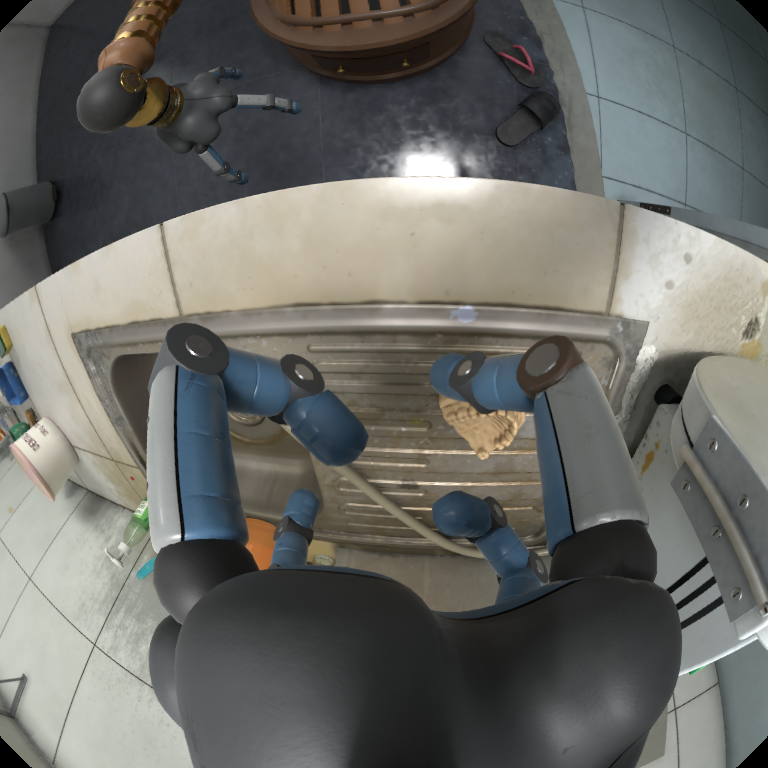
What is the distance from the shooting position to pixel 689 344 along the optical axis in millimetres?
237

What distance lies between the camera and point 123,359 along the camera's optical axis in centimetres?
38.6

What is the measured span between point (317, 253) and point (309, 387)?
0.185 meters

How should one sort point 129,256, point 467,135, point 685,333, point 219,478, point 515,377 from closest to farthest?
point 219,478 → point 515,377 → point 685,333 → point 129,256 → point 467,135

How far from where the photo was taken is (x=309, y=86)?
25.54 inches

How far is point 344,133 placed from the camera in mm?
740

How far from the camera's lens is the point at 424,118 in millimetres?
692

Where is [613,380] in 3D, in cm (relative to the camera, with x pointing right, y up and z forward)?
(24.9, 0.4, 27.8)

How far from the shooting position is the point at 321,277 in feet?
0.861

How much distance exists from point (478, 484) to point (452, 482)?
0.035 m

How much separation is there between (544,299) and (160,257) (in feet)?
1.279

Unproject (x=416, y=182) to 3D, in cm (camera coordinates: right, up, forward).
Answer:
(2.5, 15.8, 21.0)

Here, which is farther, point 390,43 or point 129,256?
point 390,43

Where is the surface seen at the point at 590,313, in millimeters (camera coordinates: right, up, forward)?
(194, 66, 246)

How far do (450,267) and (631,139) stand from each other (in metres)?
1.100

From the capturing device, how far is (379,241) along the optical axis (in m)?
0.240

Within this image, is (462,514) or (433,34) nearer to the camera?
(462,514)

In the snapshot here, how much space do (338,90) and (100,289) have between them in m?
0.889

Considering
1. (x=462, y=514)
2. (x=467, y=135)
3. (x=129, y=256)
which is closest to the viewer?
(x=462, y=514)

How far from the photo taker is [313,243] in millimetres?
246

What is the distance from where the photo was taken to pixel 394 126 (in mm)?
716

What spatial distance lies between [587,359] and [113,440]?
0.795m

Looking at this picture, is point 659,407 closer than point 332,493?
Yes
